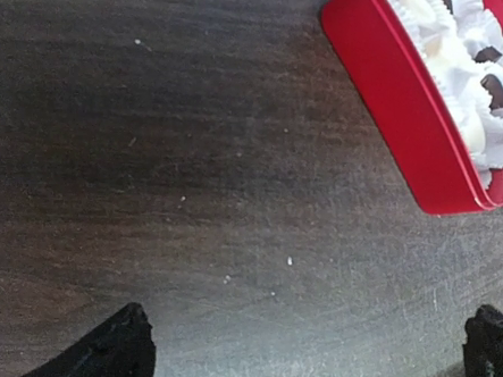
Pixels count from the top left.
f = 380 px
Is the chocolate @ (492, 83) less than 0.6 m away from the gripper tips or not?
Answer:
Yes
